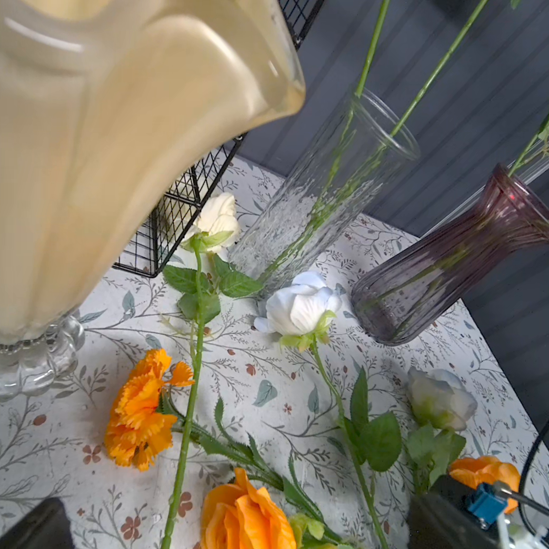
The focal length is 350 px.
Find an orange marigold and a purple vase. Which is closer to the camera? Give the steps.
Orange marigold: at (139, 435), depth ≈ 21.7 cm
Purple vase: at (406, 292), depth ≈ 44.0 cm
Compare the depths: 21.7 < 44.0
Closer: orange marigold
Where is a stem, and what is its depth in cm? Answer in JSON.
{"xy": [189, 421], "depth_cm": 26.1}
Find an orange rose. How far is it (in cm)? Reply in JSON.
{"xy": [248, 540], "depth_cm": 18.3}
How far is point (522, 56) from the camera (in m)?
0.522
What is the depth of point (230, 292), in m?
0.348
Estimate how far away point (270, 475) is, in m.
0.283
